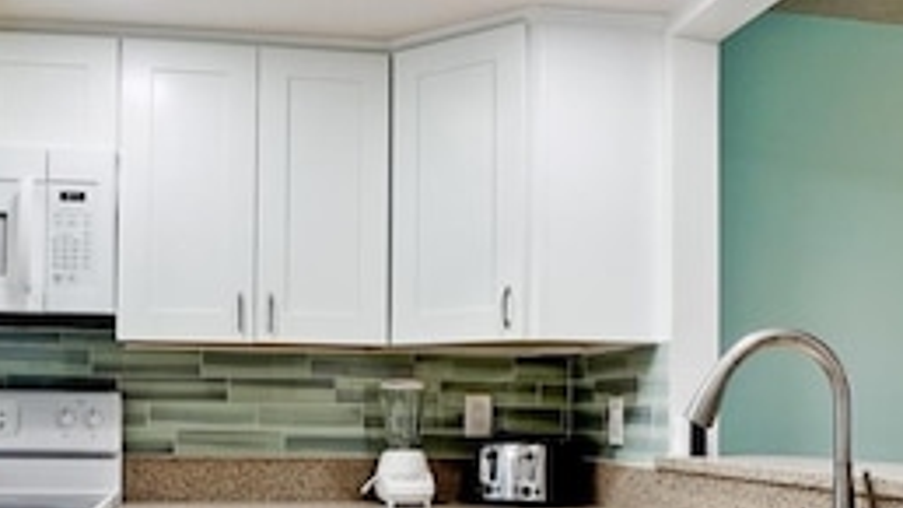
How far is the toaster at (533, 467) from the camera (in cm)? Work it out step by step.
Edge pixels: (473, 473), (591, 473)
Physical span ~ 30.4 cm
Span in pixels = 591 - 473 = 118 px
Focal length ~ 1100 px
Depth = focal length * physical span / span in pixels = 1100 * 30.4 / 118 = 283.4 cm
